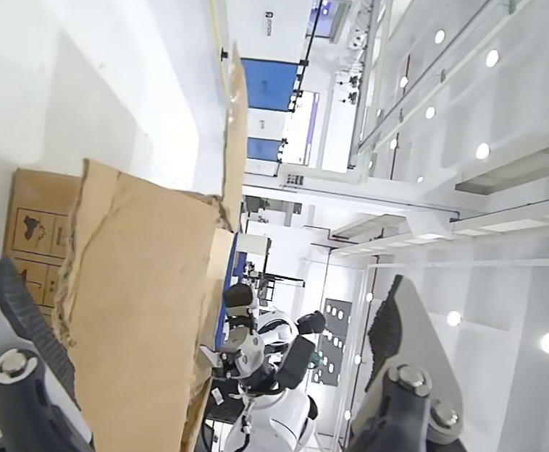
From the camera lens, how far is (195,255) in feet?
0.79

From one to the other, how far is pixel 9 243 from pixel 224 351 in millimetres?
340

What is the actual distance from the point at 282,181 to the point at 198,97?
4314 mm

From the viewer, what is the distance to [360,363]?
31.438 feet

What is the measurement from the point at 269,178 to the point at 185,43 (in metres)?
4.95

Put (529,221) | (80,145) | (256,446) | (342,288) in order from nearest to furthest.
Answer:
(80,145), (256,446), (529,221), (342,288)

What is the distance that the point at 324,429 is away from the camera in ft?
30.45

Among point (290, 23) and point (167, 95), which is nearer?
point (167, 95)

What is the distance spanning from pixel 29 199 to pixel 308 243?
9563 millimetres

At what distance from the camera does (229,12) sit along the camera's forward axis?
3702mm

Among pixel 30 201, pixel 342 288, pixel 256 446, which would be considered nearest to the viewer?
pixel 30 201

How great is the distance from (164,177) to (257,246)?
72.1 centimetres

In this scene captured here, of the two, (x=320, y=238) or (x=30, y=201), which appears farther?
(x=320, y=238)

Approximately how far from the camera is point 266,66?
4.47m

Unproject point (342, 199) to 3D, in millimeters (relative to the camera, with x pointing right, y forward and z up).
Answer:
(1438, 7915, 542)

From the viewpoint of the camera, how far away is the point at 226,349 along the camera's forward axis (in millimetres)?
501

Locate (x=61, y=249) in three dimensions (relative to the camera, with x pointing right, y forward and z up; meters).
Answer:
(-0.161, 0.242, -0.017)

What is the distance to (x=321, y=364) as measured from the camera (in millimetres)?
9548

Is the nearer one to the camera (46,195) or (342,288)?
(46,195)

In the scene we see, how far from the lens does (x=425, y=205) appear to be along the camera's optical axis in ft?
26.25

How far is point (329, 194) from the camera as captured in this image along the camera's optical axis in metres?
7.87

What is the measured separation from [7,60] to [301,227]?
31.417 feet

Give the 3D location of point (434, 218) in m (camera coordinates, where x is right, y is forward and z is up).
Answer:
(3.388, 8.039, 0.132)
